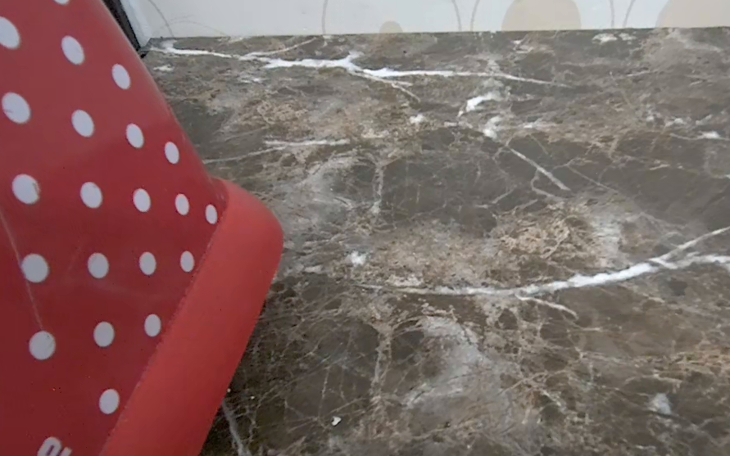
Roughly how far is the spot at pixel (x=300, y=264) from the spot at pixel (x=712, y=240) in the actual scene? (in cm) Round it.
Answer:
roughly 19 centimeters
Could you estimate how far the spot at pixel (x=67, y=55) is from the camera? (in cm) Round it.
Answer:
The camera is 16 centimeters from the spot at pixel (x=67, y=55).
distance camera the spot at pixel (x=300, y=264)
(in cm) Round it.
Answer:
It's roughly 25 centimeters from the lens.
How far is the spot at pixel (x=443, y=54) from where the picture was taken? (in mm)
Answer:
370 millimeters from the camera.
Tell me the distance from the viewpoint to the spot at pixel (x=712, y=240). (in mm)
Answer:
Around 229 millimeters.
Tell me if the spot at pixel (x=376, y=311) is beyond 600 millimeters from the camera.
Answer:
no
